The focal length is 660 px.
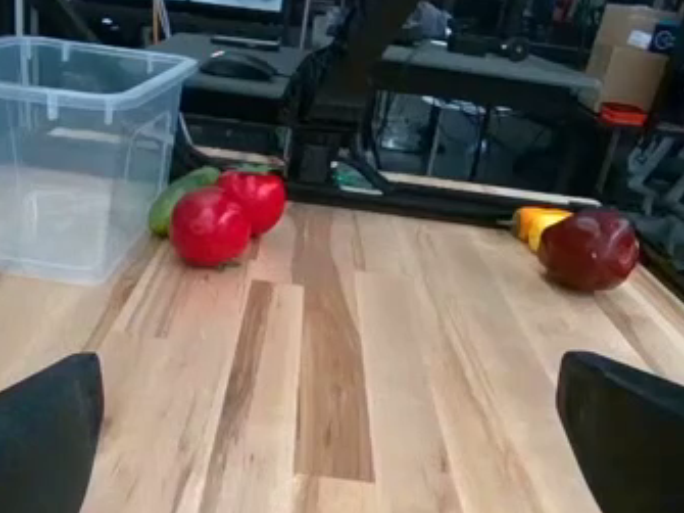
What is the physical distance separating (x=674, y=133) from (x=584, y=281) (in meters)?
2.029

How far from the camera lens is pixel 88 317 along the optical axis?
0.450 m

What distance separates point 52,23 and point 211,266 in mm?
358

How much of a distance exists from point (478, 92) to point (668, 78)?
1.564 meters

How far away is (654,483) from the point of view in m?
0.088

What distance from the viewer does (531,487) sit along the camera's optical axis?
0.369m

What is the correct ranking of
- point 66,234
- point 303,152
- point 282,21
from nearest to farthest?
point 66,234 < point 303,152 < point 282,21

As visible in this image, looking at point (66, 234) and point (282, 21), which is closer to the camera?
point (66, 234)

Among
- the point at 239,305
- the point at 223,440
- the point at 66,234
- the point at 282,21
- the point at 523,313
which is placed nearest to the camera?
the point at 223,440

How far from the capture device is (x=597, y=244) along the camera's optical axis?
62.1cm

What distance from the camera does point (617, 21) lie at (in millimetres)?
2481

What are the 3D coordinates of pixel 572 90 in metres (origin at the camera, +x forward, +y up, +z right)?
(1.075, 0.259, 0.358)

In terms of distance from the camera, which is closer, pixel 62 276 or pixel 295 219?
pixel 62 276

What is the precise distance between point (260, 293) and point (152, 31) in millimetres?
2899

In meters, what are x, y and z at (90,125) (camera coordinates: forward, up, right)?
(0.422, 0.086, -0.166)

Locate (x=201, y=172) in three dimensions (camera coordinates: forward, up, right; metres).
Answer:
(0.624, 0.080, -0.136)

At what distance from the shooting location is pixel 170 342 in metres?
0.439

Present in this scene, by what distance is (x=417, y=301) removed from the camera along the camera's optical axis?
1.849 ft

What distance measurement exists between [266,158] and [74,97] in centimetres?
48.0

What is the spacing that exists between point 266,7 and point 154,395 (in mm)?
3155

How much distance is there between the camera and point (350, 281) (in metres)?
0.580

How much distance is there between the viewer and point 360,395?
0.423 meters

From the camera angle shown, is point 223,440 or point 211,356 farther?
point 211,356
